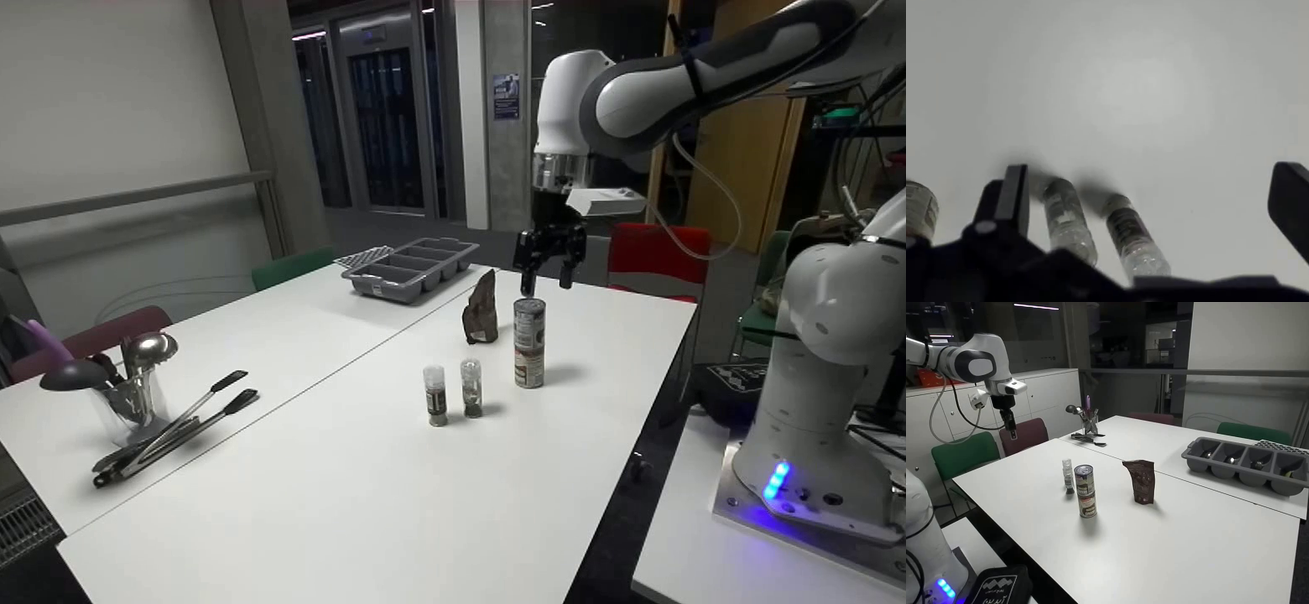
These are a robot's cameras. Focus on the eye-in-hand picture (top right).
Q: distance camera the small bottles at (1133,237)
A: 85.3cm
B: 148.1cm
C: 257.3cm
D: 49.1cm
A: D: 49.1cm
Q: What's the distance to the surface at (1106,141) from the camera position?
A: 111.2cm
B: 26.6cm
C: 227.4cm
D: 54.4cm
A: D: 54.4cm
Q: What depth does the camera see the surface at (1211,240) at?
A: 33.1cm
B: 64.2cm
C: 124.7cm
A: B: 64.2cm
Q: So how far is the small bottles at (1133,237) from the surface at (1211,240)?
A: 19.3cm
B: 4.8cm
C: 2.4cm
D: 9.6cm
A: A: 19.3cm
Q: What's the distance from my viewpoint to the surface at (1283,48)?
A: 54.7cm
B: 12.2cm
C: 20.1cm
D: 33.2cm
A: A: 54.7cm
